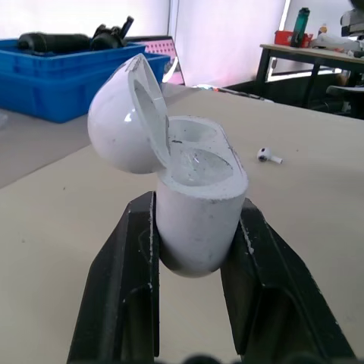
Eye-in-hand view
| the spot at pixel <155, 223> depth value | 7.4 cm |
| how much farther the spot at pixel <33, 70> is than the spot at pixel <8, 182> | 11.7 cm |
| closer to camera (the spot at pixel <167, 222> vs the spot at pixel <23, 75>) | The spot at pixel <167, 222> |
| distance from camera to the spot at pixel <84, 147> | 34.1 cm |
| the spot at pixel <20, 77> z-depth | 37.2 cm |
